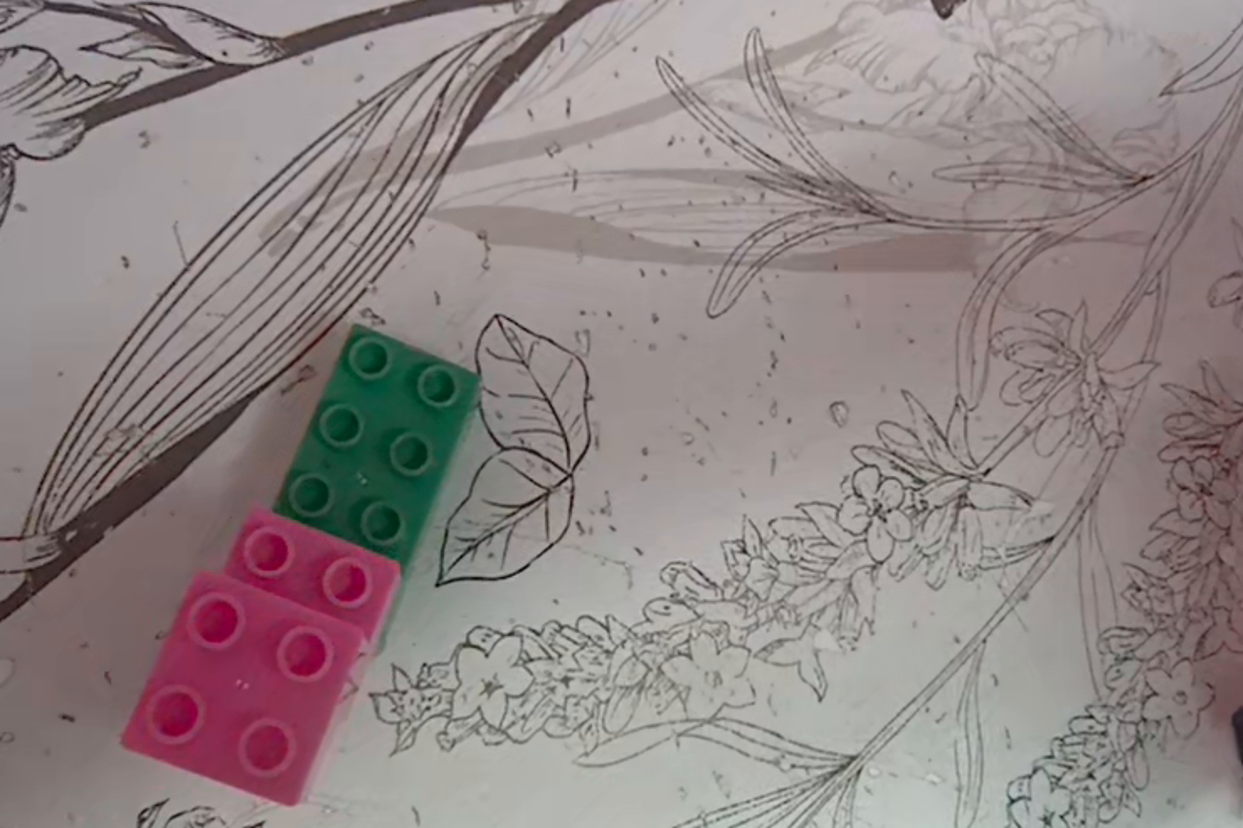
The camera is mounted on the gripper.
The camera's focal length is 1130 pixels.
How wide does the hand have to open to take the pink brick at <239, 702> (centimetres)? 3.2 cm
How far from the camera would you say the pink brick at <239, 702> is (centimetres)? 20.1 cm
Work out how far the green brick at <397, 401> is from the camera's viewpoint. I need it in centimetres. 25.7 cm
